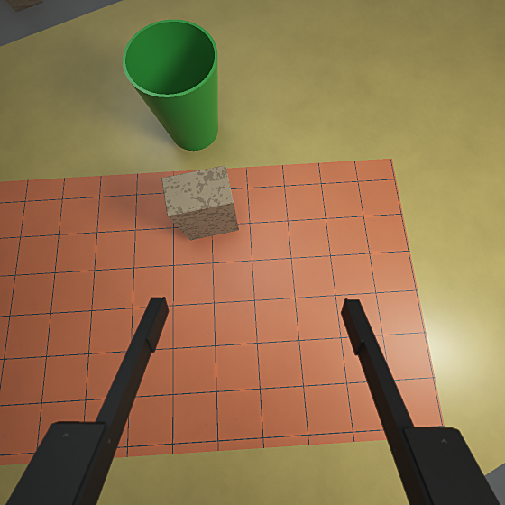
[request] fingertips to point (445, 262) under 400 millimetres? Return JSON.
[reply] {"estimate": true}
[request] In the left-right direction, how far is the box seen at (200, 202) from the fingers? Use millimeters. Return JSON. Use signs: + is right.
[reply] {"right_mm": -50}
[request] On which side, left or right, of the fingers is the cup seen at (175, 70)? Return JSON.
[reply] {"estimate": "left"}
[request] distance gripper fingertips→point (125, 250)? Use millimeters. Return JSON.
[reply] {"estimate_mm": 254}
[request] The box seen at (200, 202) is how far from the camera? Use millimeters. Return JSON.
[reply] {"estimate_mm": 233}
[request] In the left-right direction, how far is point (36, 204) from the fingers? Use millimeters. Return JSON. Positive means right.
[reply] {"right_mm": -277}
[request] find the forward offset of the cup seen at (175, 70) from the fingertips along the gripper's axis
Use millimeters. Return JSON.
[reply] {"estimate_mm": 289}
